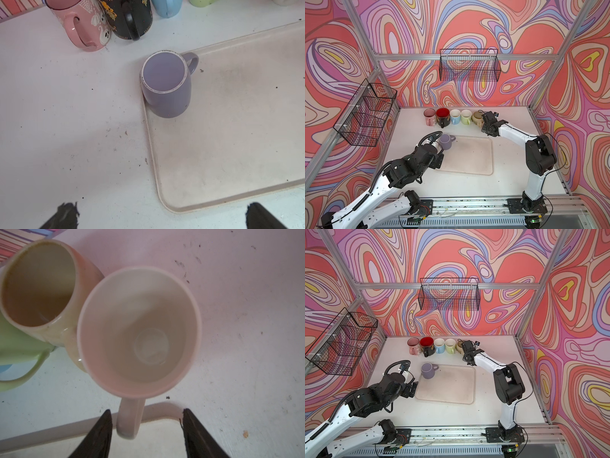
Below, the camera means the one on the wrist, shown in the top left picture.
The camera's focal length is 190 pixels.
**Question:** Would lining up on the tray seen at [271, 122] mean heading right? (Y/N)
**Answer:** Y.

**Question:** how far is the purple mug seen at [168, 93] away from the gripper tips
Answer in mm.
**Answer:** 203

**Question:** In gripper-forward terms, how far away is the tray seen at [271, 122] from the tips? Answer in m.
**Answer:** 0.22

